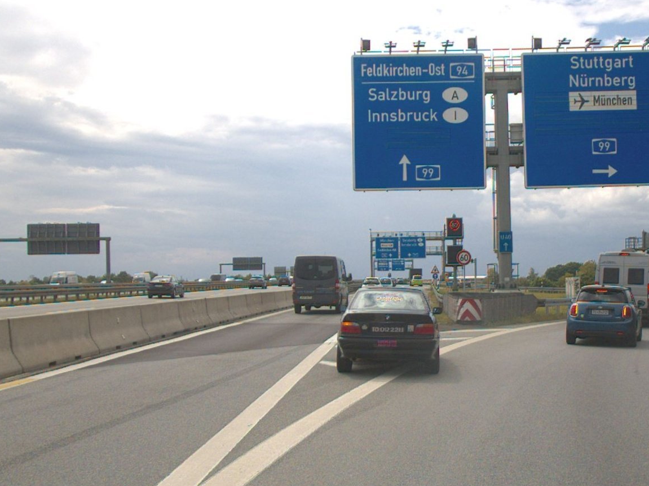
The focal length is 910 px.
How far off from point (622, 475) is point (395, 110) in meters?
33.3

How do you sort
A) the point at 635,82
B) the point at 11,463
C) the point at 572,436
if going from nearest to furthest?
the point at 11,463 → the point at 572,436 → the point at 635,82

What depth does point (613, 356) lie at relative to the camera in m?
18.6

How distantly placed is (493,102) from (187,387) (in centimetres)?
3102

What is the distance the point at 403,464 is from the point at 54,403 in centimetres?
537

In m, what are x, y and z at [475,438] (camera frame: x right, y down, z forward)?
(1.46, 1.81, 8.71)

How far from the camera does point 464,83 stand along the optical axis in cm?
3936

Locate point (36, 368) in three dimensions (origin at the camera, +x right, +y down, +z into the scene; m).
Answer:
(-4.58, 1.92, 14.91)

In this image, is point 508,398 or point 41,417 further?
point 508,398

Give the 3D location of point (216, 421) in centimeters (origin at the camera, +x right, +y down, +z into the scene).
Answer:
(-114, 180, 969)

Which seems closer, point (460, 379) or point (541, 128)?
point (460, 379)

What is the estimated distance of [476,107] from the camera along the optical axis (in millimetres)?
39296

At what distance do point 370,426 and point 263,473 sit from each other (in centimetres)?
248

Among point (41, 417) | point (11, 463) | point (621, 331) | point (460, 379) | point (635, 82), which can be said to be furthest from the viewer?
point (635, 82)

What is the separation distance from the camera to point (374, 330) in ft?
44.4

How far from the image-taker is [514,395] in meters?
11.9

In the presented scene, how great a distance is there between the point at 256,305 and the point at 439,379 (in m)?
24.0

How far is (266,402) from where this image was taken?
11.2 metres

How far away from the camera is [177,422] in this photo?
972 cm

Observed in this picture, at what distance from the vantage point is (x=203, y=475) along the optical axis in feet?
23.3

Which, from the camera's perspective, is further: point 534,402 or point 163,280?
point 163,280

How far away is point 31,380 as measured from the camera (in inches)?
536

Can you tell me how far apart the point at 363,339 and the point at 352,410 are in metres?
3.41
